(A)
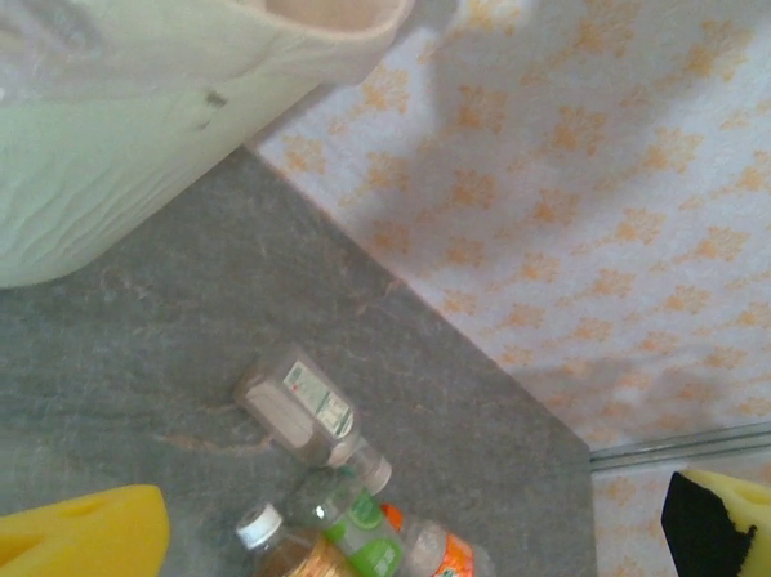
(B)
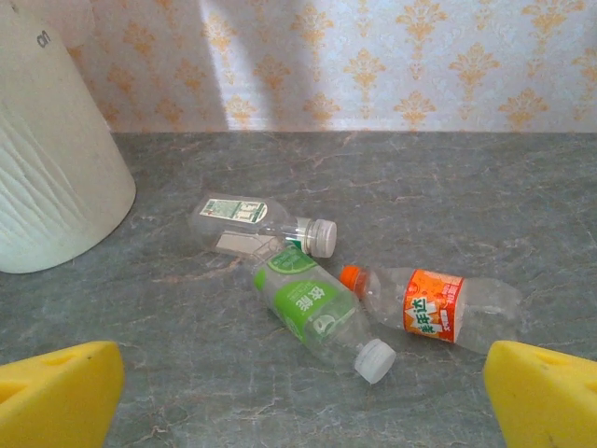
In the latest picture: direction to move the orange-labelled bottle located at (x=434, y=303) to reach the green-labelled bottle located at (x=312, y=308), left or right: left
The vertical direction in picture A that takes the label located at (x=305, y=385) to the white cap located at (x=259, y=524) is down.
